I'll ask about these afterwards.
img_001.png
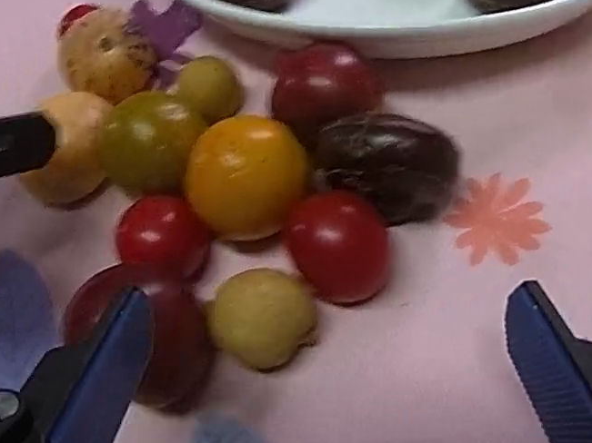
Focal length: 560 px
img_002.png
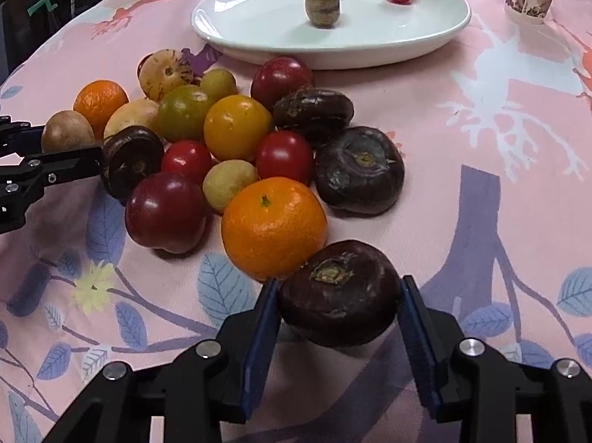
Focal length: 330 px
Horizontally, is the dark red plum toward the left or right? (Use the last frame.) Left.
